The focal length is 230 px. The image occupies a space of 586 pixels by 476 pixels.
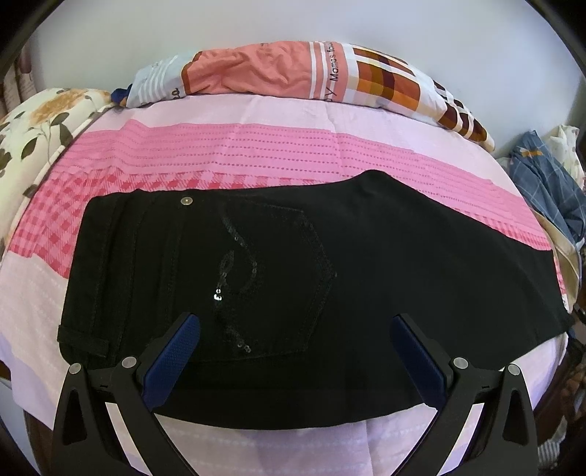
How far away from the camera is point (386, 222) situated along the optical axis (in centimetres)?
20.4

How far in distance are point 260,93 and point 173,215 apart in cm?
38.4

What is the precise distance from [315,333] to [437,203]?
8.83 inches

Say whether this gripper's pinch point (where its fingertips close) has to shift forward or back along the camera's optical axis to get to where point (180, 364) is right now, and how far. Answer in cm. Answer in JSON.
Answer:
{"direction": "back", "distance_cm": 4.8}

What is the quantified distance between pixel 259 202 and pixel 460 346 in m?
0.225

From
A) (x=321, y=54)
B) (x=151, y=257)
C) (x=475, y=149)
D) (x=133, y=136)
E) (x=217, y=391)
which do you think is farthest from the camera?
(x=475, y=149)

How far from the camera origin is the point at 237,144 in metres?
0.281

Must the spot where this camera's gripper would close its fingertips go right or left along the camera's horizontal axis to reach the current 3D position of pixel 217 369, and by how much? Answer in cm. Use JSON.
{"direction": "left", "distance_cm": 4.8}

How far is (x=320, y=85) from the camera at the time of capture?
37.8 centimetres

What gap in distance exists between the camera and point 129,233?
0.142 metres

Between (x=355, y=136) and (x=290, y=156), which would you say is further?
(x=355, y=136)

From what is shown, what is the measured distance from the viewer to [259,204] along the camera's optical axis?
179mm

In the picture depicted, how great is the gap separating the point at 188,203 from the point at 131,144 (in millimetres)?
239

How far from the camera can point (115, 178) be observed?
21.7 cm

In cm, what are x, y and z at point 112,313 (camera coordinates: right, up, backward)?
(-12.8, -4.6, -11.7)

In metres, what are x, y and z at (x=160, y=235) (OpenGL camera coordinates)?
(-0.099, 0.009, -0.148)

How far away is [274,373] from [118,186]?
0.279 m

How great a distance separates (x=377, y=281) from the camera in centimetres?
17.3

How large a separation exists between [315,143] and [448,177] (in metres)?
0.247

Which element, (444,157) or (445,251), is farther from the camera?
(444,157)

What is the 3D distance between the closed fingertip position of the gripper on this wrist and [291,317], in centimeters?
2.0

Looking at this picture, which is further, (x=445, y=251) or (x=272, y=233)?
(x=445, y=251)

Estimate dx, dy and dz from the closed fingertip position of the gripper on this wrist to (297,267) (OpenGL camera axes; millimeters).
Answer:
(4, 21, -32)

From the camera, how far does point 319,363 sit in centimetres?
13.6

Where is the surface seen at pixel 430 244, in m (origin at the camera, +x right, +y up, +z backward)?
(0.142, 0.004, -0.203)

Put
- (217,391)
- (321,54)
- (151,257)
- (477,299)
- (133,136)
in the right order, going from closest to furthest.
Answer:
(217,391), (151,257), (477,299), (133,136), (321,54)

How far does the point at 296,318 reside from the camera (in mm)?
148
